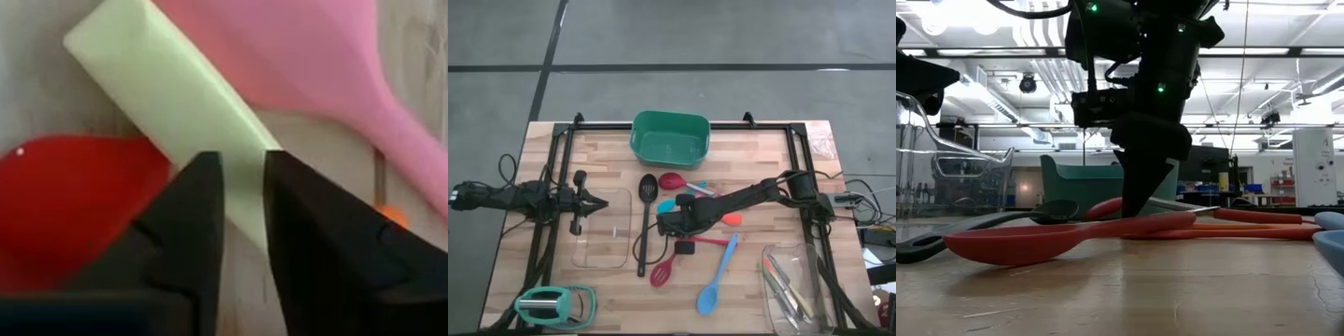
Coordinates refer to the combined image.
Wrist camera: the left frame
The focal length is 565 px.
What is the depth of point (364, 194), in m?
0.127
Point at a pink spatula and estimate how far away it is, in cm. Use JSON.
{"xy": [254, 2], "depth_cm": 11.1}
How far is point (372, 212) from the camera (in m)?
0.078
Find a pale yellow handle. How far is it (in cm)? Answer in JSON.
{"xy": [168, 73], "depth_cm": 10.3}
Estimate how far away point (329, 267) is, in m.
0.069
